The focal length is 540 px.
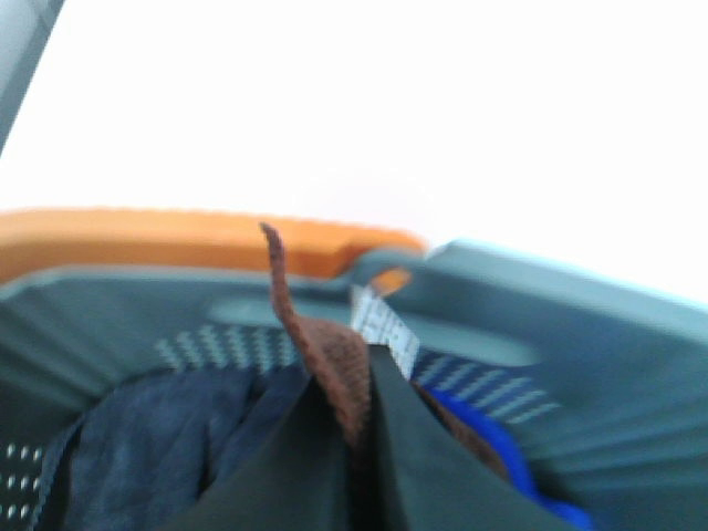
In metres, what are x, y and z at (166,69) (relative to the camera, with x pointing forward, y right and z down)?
(0.384, -0.130, -0.120)

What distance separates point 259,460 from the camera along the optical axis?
0.244 ft

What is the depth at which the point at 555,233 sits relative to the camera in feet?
1.206

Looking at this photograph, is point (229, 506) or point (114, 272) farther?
point (114, 272)

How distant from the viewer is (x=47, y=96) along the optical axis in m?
0.365

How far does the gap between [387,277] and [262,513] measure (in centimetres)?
9.9

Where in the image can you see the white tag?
(385, 329)

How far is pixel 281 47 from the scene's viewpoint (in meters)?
0.401

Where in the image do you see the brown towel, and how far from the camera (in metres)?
(332,360), 0.107 metres

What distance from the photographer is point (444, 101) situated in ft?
1.305

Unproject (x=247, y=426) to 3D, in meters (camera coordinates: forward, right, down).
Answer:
(0.235, -0.045, 0.079)

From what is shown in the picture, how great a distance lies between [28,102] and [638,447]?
15.54 inches

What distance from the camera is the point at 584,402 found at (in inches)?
8.58

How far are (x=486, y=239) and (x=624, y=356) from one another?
7.43 inches

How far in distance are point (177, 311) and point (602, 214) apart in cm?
30.1

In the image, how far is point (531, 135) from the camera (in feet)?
1.292

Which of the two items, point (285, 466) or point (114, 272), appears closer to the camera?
point (285, 466)

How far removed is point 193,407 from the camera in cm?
23.7

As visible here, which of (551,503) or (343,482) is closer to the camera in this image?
(343,482)
